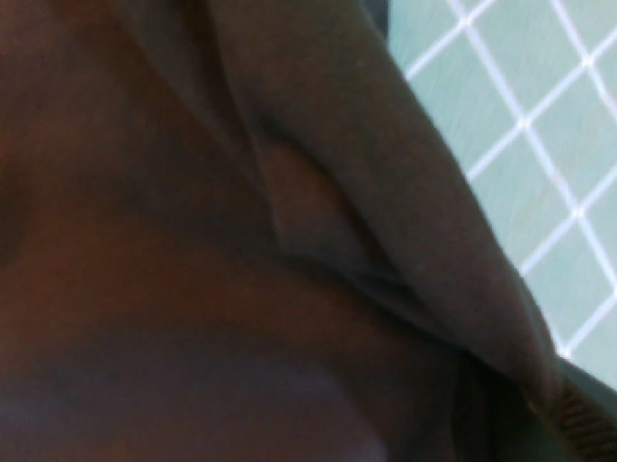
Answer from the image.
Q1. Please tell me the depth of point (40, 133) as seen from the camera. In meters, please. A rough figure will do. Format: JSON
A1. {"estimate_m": 0.17}

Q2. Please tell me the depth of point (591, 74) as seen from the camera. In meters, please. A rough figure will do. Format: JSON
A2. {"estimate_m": 0.25}

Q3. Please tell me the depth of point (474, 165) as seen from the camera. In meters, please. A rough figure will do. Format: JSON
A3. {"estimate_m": 0.24}

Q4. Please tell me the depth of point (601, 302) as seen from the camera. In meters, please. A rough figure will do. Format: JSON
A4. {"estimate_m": 0.27}

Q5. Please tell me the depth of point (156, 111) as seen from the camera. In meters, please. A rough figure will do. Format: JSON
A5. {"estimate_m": 0.18}

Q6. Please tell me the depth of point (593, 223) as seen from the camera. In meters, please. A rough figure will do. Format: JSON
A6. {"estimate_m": 0.26}

